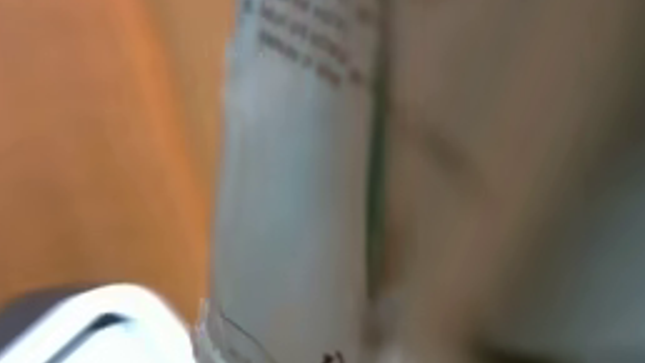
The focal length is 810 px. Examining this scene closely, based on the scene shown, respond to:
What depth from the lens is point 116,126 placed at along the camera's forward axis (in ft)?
1.432

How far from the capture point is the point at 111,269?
1.380 ft

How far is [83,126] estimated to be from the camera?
42.0 cm

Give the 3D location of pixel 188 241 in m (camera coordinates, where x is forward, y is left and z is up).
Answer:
(0.462, 0.073, -0.034)

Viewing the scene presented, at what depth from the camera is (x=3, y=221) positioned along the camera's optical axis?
1.248ft

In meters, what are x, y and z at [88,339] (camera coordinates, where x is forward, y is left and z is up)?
(0.307, 0.086, -0.059)

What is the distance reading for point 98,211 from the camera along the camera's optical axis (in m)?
0.421

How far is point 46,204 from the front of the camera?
0.398 metres

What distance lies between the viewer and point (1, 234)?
37.9cm

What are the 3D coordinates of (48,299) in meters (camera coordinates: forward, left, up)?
(0.324, 0.105, -0.046)

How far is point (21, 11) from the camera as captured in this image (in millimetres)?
403

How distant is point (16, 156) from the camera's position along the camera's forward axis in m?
0.391
